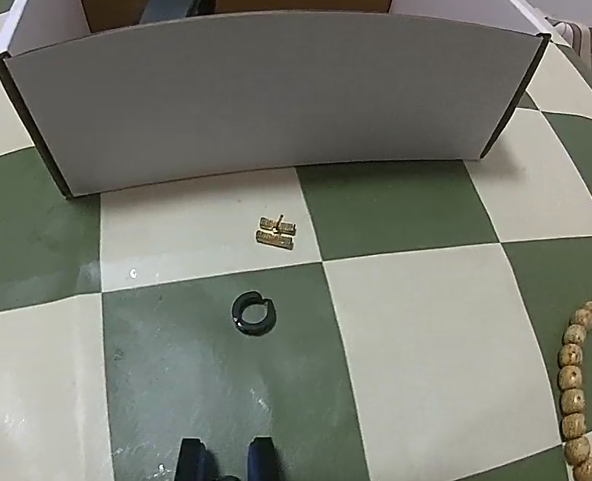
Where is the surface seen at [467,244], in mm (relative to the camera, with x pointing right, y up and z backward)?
(67, 1, -170)

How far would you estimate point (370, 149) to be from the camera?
0.178 metres

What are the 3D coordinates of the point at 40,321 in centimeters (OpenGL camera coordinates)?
(-8.7, -2.5, -13.5)

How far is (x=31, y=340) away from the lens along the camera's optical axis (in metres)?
0.131

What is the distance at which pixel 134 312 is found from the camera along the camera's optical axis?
141mm

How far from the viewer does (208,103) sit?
0.141 meters

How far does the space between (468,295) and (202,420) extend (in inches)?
4.06

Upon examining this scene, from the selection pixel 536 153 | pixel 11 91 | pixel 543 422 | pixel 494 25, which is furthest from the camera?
pixel 536 153

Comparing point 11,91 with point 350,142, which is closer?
point 11,91

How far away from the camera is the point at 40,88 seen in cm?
11.5

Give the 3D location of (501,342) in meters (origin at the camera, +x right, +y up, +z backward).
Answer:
(0.076, -0.033, -0.150)

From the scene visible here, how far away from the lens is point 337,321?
14.7 cm

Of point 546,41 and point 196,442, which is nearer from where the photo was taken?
point 196,442

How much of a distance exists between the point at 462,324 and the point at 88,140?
143 mm

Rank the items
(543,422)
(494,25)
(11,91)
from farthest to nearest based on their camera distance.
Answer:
(494,25), (543,422), (11,91)

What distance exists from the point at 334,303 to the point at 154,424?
70mm

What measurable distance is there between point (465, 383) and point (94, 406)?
0.122 metres

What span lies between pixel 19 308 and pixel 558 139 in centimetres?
26.8

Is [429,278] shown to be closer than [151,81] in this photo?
No

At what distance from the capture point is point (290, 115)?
0.154m

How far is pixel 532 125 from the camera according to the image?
21.8 cm

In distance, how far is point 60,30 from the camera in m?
0.155

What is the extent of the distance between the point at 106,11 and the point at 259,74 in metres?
0.134
